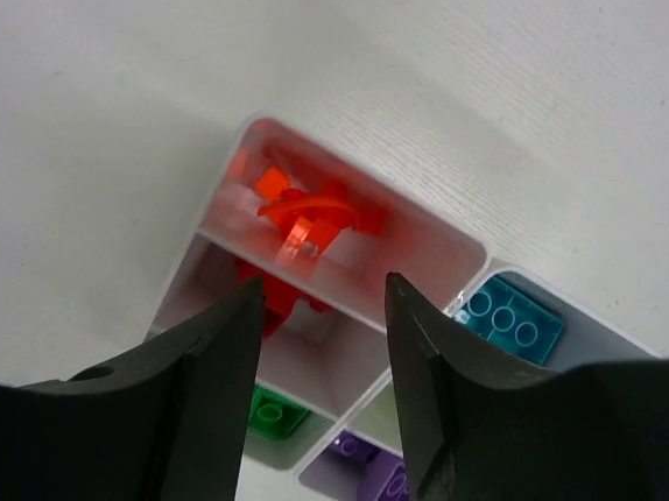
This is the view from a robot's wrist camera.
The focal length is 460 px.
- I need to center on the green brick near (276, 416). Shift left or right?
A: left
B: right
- A
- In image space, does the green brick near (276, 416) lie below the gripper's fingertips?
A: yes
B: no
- A
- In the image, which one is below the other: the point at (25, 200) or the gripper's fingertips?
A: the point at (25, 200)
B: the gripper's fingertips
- B
